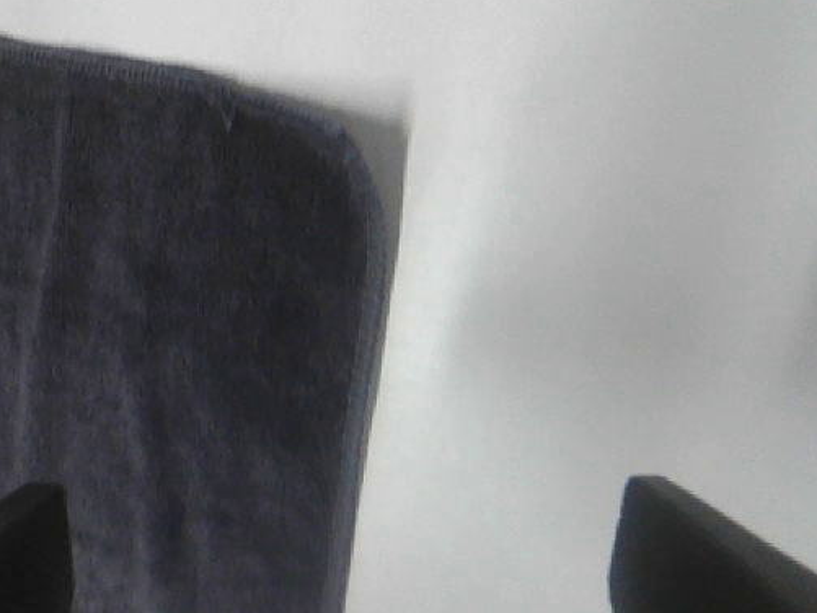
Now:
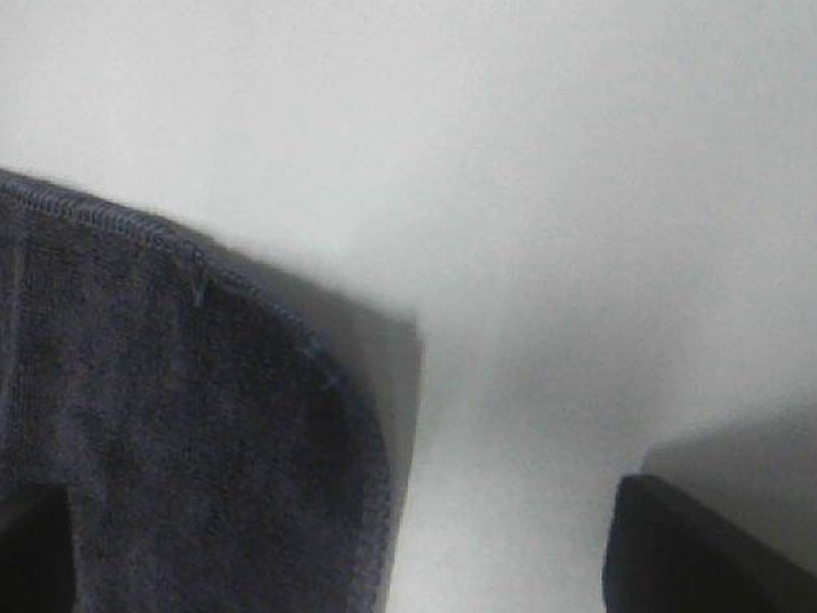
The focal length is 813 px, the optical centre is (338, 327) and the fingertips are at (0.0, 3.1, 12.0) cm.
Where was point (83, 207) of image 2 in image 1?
[121, 65]
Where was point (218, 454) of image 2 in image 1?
[246, 254]
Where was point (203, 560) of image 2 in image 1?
[233, 343]
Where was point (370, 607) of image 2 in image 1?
[373, 348]
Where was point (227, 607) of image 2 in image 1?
[255, 378]
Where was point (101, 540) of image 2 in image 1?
[142, 347]
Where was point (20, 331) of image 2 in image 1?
[63, 177]
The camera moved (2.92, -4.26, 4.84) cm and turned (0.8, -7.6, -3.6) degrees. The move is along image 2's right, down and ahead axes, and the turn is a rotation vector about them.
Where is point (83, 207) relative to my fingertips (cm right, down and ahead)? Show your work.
Same point in image 1: (121, 65)
Lens distortion: small
Corrected for the turn = (121, 65) rotated by (-0.8, 7.6, 3.6) degrees = (250, 74)
Shift in x = 250 - 83 = 167 px
Pixels from centre = 250 - 338 = -88 px
Depth = (focal length * move right - pixels from centre * move ahead) / shift = (813 * 2.92 - (-88) * 4.84) / 167 = (2373.96 - (-425.92)) / 167 = 2799.88 / 167 = 16.8 cm
Right of the camera = (x - centre x) * depth / focal length = (83 - 338) * 16.8 / 813 = -5.3 cm
Down from the camera = (y - centre y) * depth / focal length = (207 - 327) * 16.8 / 813 = -2.5 cm
From the fingertips = (right, down, depth) - fingertips = (-5.3, -2.5, 16.8) - (0.0, 3.1, 12.0) = (-5.3, -5.6, 4.8) cm
Between the fingers? no
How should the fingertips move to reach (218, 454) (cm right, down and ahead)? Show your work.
Same point in image 1: (246, 254)
Lens distortion: small
Corrected for the turn = (246, 254) rotated by (-0.8, 7.6, 3.6) degrees = (359, 264)
Shift in y = 264 - 454 = -190 px
Pixels from centre = 264 - 327 = -63 px
Depth = (focal length * move down - pixels from centre * move ahead) / shift = (813 * (-4.26) - (-63) * 4.84) / (-190) = (-3463.38 - (-304.92)) / (-190) = -3158.46 / (-190) = 16.6 cm
Right of the camera = (x - centre x) * depth / focal length = (218 - 338) * 16.6 / 813 = -2.5 cm
Down from the camera = (y - centre y) * depth / focal length = (454 - 327) * 16.6 / 813 = 2.6 cm
From the fingertips = (right, down, depth) - fingertips = (-2.5, 2.6, 16.6) - (0.0, 3.1, 12.0) = (-2.5, -0.5, 4.6) cm
Between the fingers? no
